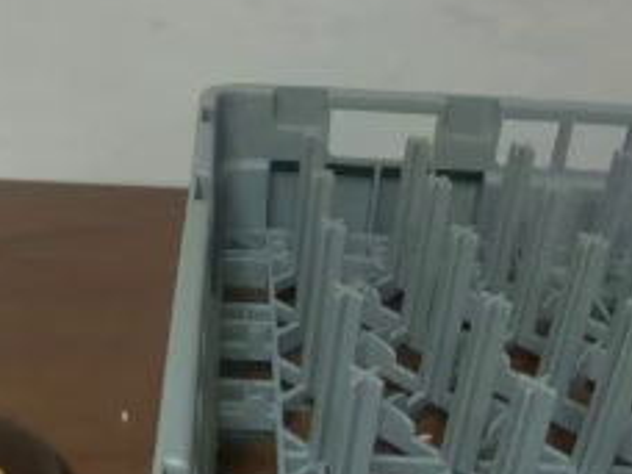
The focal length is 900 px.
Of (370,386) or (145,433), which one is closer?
(370,386)

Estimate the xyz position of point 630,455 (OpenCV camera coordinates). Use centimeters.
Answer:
(12.8, 9.0, 37.6)

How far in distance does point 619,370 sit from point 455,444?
0.217 feet

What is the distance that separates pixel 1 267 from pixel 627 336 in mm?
329

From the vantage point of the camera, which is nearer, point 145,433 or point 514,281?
point 145,433

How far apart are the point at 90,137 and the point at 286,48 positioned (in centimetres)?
14.2

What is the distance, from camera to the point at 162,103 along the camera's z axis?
1.937 feet

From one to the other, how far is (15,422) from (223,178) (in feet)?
0.62

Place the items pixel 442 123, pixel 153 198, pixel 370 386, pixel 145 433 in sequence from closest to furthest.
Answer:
pixel 370 386, pixel 145 433, pixel 442 123, pixel 153 198

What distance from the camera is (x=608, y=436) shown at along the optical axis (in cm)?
35.3

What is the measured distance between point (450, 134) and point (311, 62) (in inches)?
5.20

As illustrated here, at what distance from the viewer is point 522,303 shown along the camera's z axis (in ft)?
1.55

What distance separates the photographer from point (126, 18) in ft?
1.86

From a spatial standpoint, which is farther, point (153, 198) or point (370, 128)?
point (153, 198)

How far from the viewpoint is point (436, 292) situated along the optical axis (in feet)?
1.44

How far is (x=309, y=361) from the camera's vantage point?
1.362ft

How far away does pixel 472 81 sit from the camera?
60.4 centimetres

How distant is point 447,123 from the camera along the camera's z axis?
497 mm

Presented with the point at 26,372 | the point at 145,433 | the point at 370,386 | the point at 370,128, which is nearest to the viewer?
the point at 370,386

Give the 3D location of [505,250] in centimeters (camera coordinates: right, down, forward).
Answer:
(9.9, 0.8, 48.8)

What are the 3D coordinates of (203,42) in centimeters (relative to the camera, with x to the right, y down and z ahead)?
(-7.2, -12.2, 57.7)

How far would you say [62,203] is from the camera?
576 mm

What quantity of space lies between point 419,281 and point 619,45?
24.6cm
